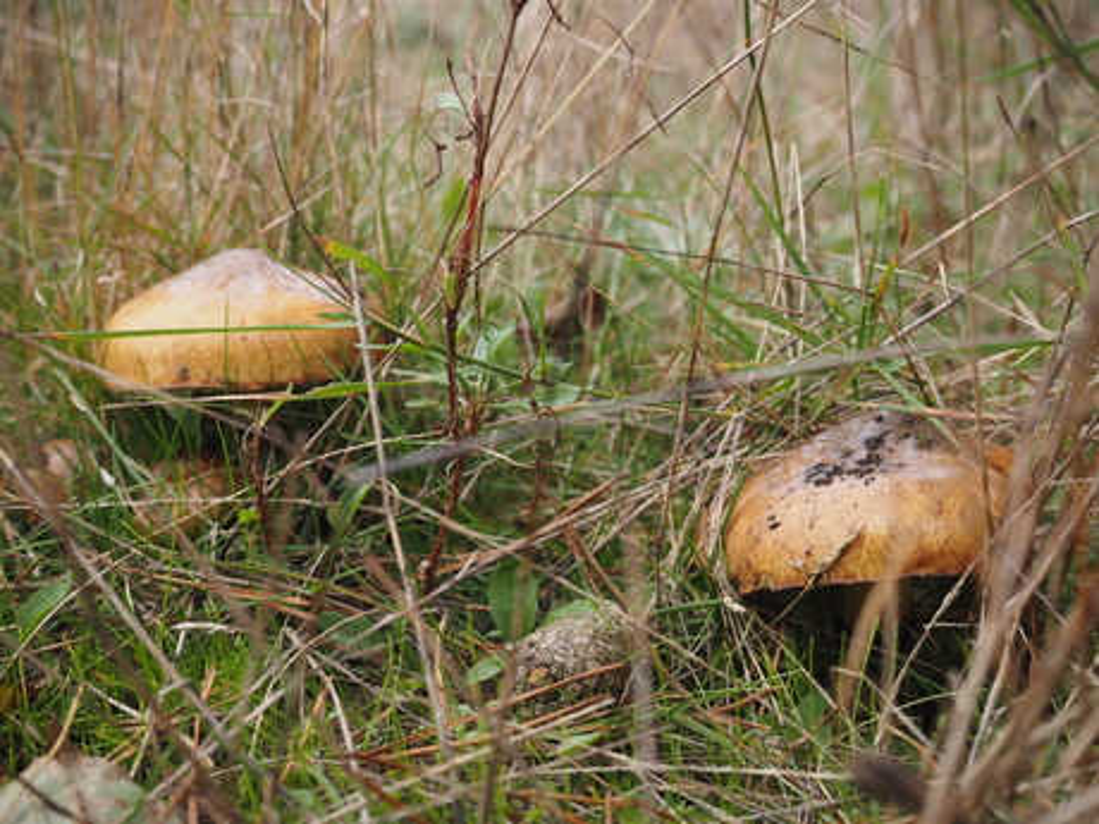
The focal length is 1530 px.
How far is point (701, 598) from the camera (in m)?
0.457
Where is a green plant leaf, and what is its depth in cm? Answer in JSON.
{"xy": [514, 598], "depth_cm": 43.6}
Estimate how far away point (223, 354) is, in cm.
46.0
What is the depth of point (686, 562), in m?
0.465
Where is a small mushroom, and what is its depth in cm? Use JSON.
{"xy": [866, 507], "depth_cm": 40.6}
